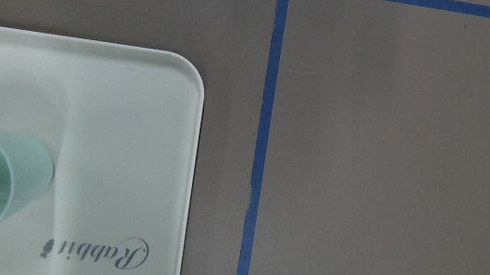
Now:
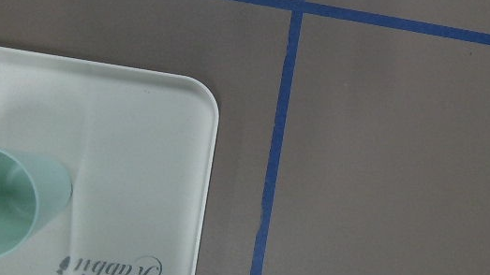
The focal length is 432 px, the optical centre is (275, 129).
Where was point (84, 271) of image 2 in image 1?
[69, 254]
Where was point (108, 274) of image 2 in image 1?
[93, 257]
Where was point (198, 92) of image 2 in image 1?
[182, 68]
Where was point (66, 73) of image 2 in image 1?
[46, 50]
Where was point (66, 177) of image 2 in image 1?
[47, 157]
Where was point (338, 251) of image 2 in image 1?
[330, 231]
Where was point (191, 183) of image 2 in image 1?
[177, 163]
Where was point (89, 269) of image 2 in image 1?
[74, 252]
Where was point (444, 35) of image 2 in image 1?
[438, 7]
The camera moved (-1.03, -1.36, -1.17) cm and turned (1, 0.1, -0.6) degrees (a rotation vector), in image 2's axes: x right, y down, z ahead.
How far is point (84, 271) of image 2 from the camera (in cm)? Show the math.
Same point in image 1: (69, 254)
Lens distortion: small
Without the rotation = (69, 254) rotated by (-1, -0.1, 0.6) degrees = (66, 260)
Shift in x = 66 - 84 = -18 px
Pixels from centre = 66 - 275 = -209 px
Depth = (focal length × move right - pixels from centre × move ahead) / shift = (432 × (-1.03) - (-209) × (-1.17)) / (-18) = (-444.96 - 244.53) / (-18) = -689.49 / (-18) = 38.3 cm
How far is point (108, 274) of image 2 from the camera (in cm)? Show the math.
Same point in image 1: (93, 257)
Lens distortion: small
Without the rotation = (93, 257) rotated by (-1, -0.1, 0.6) degrees = (90, 263)
Shift in x = 90 - 108 = -18 px
Pixels from centre = 90 - 275 = -185 px
Depth = (focal length × move right - pixels from centre × move ahead) / shift = (432 × (-1.03) - (-185) × (-1.17)) / (-18) = (-444.96 - 216.45) / (-18) = -661.41 / (-18) = 36.7 cm
